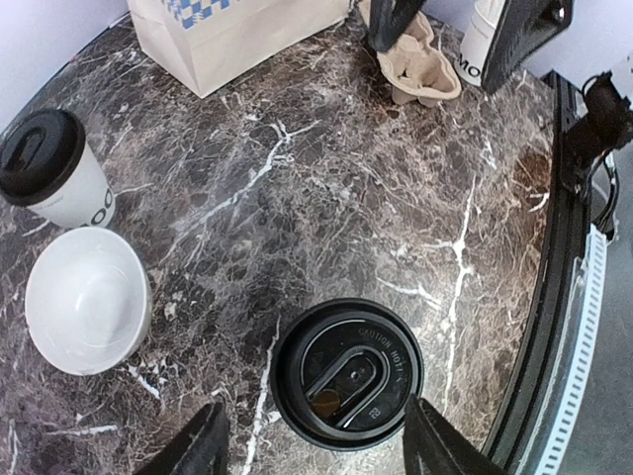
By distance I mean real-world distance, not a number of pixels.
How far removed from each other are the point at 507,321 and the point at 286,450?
0.839 feet

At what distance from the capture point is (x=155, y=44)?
0.348 m

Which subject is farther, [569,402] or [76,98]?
[76,98]

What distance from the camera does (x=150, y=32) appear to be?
332 millimetres

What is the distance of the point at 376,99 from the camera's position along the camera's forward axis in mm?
392

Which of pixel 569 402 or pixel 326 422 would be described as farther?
pixel 569 402

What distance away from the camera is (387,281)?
313 millimetres

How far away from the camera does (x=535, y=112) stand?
43.4cm

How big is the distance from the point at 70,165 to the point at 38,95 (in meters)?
0.303

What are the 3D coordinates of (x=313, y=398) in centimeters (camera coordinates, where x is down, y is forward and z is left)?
(8.1, 16.0, -0.2)

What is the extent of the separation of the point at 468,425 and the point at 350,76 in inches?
16.67

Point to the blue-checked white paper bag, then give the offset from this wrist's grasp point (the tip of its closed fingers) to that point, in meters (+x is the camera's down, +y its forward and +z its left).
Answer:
[223,35], offset (-0.273, 0.221, 0.094)

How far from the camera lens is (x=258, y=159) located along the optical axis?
1.130 ft

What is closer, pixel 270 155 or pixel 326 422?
pixel 326 422

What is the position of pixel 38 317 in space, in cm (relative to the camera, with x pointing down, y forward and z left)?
(6.3, 21.0, 22.0)

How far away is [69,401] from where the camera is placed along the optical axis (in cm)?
23.9

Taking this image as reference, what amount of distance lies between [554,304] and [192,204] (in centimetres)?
41.8

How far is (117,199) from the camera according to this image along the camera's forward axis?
31.3cm

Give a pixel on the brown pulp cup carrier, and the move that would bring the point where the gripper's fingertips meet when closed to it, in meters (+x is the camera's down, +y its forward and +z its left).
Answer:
[425, 74], offset (-0.273, 0.306, -0.154)
